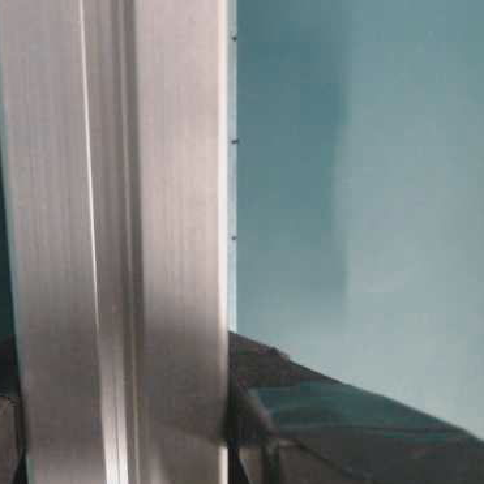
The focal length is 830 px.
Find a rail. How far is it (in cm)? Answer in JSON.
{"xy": [116, 196], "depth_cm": 11.4}
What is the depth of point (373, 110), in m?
0.157
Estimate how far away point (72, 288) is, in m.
0.114
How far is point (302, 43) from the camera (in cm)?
15.3
